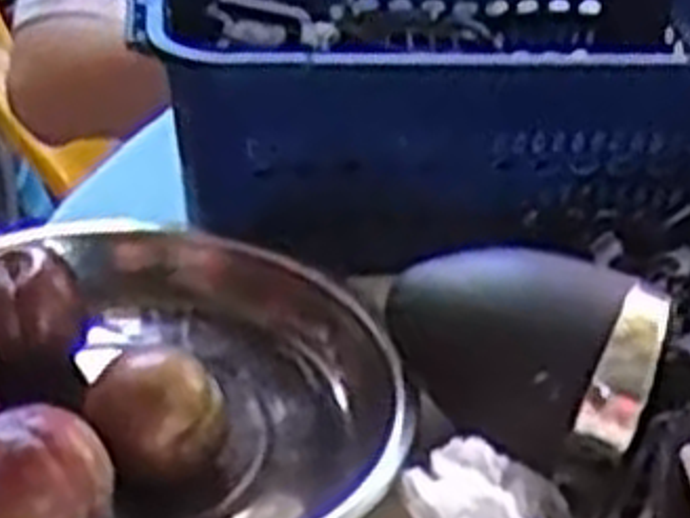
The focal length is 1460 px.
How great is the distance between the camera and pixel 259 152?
0.538 m

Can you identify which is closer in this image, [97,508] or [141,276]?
[97,508]

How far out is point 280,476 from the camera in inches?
18.96

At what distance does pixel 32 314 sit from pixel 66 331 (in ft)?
0.045

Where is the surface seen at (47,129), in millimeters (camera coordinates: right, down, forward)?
(-203, -89, 1021)

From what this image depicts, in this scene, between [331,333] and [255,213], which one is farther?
[255,213]

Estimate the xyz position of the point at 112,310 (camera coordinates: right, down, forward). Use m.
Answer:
(-0.084, 0.019, 0.542)

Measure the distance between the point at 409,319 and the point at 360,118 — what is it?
0.291ft

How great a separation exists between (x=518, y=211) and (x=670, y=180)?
6.1 cm

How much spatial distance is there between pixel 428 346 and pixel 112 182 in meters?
0.229

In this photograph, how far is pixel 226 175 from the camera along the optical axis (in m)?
0.549

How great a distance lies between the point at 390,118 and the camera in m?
0.535

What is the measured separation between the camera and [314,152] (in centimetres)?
54.1

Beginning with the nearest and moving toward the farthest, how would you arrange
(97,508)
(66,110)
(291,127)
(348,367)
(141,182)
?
(97,508), (348,367), (291,127), (141,182), (66,110)

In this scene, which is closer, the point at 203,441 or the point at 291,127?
the point at 203,441

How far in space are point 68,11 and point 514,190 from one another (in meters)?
0.506

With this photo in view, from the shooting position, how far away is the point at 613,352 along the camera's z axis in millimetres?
432

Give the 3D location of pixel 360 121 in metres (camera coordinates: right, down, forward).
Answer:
(0.006, -0.050, 0.532)

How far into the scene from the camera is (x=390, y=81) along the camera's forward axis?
52.1 cm

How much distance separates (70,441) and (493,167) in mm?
205

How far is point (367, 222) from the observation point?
56.9 centimetres

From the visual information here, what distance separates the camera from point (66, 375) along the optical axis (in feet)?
1.654

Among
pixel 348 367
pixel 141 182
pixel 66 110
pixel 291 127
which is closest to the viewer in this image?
pixel 348 367
